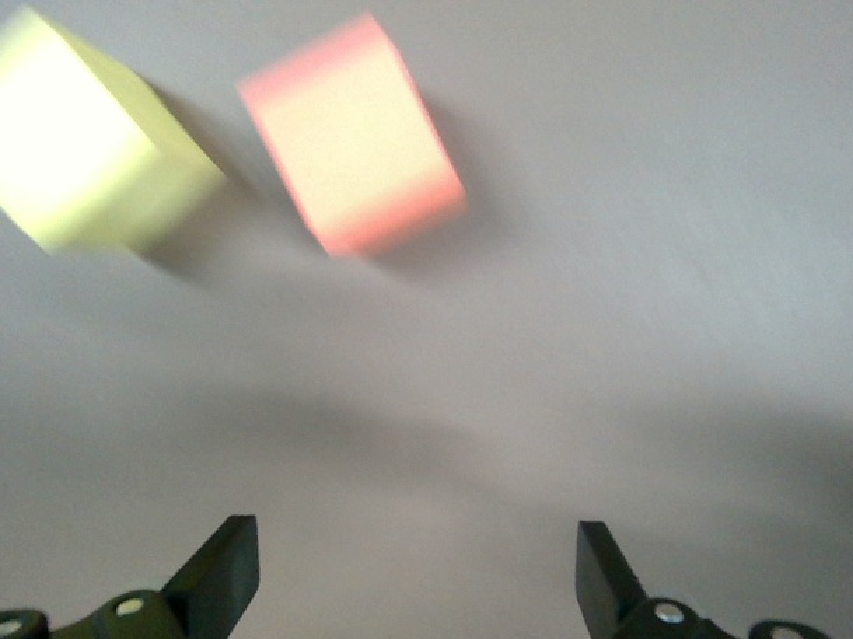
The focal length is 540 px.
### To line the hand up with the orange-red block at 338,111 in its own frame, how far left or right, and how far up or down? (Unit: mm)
32 millimeters to the left / 144 millimeters up.

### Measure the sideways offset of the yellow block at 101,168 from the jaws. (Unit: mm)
126 millimeters to the left.

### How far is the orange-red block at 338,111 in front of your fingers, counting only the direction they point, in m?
0.048 meters.

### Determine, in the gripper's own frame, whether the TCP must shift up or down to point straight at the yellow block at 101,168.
Up.

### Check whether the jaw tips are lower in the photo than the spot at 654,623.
No.

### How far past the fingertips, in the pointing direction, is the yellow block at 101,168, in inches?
2.2 inches.

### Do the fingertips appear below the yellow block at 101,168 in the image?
Yes.

